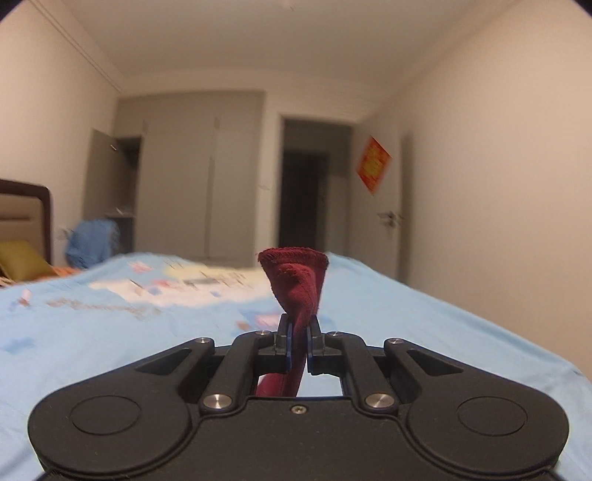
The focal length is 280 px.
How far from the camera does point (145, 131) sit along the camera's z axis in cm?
251.7

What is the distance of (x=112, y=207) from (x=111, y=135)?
867 mm

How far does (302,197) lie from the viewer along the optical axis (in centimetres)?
433.6

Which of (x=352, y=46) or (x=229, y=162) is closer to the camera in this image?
(x=352, y=46)

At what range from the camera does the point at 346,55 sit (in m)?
2.247

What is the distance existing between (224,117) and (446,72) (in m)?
2.261

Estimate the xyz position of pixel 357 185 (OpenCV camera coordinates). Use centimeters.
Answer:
(56.8, -70.9, 273.3)

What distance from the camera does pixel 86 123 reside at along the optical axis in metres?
1.911

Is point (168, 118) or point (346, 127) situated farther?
point (346, 127)

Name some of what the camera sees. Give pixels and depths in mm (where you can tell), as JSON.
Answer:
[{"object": "blue garment", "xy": [92, 242], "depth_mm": 2017}, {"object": "wooden headboard", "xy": [26, 207]}, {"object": "yellow-green pillow", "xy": [20, 261]}]

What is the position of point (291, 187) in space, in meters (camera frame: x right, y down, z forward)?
(-0.171, -1.069, 4.275)

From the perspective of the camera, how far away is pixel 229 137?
2.667 metres

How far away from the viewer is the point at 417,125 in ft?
7.382

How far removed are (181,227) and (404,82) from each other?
2829mm

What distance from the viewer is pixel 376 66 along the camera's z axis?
2382 millimetres

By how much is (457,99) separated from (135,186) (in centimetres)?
369.9

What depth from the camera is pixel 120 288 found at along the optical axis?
926 millimetres

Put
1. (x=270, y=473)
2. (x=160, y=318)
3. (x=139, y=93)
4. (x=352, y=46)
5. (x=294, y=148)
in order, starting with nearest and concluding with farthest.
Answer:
1. (x=270, y=473)
2. (x=160, y=318)
3. (x=352, y=46)
4. (x=139, y=93)
5. (x=294, y=148)
